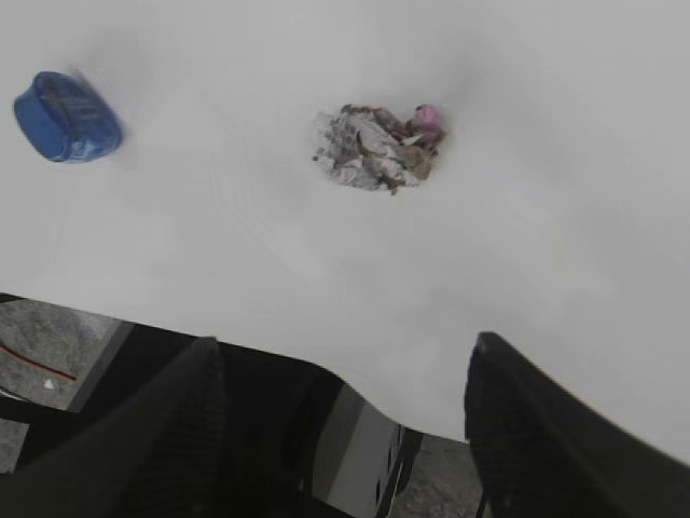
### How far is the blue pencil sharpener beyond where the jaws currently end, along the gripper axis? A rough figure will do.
122 mm

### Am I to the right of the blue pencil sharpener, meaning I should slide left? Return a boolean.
true

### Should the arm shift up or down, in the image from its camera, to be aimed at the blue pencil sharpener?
up

